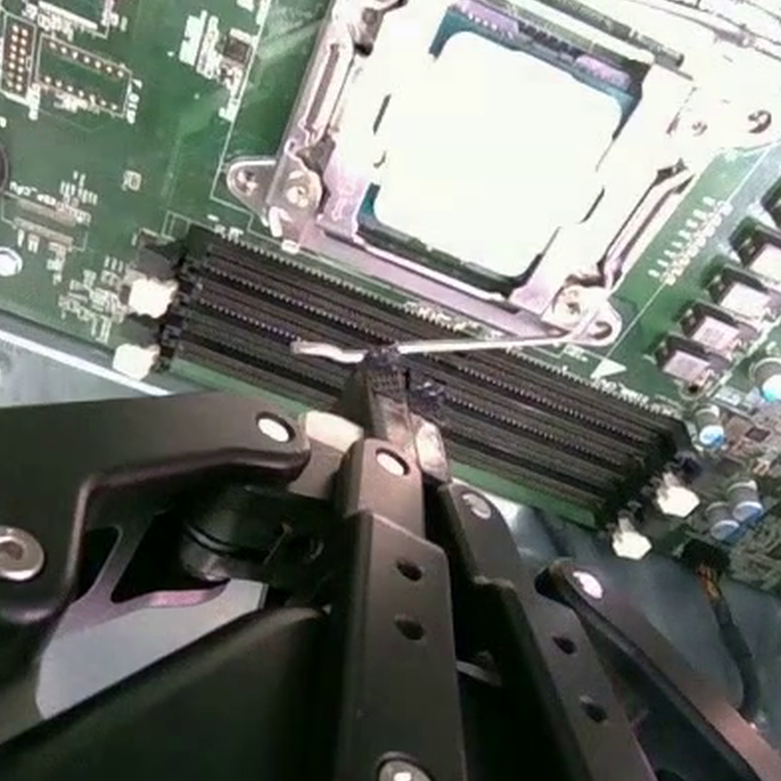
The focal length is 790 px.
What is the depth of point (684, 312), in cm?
19.2
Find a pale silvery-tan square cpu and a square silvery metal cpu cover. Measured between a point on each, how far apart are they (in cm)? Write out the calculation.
Pale silvery-tan square cpu: pixel (493, 130), depth ≈ 16.1 cm
Square silvery metal cpu cover: pixel (320, 106), depth ≈ 16.3 cm
Gap in the image plane ≈ 3.6 cm
Depth gap = 16.3 − 16.1 = 0.2 cm
Distance = √(gap in the image plane² + depth gap²) = √(3.6² + 0.2²) = 3.6 cm
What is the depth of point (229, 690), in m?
0.074
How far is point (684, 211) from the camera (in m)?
0.175
